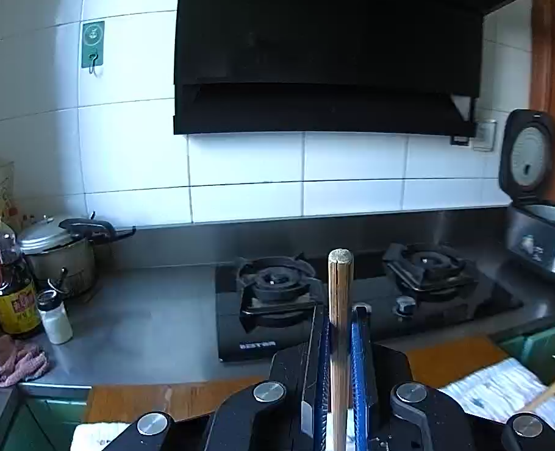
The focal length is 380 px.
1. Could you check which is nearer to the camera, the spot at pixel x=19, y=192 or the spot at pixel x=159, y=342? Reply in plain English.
The spot at pixel x=159, y=342, by the look of it.
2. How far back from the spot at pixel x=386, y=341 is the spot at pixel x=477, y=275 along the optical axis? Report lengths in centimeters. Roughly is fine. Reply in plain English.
Roughly 19 centimeters.
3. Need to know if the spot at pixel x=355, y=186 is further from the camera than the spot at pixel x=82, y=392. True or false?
True
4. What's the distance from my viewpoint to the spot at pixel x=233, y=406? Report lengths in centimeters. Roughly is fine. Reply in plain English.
7 centimeters from the camera.
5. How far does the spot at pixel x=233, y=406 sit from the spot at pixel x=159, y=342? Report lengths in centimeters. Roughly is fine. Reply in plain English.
Looks like 73 centimeters.
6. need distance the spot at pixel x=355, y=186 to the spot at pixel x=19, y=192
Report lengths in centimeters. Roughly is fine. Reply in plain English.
Approximately 105 centimeters.
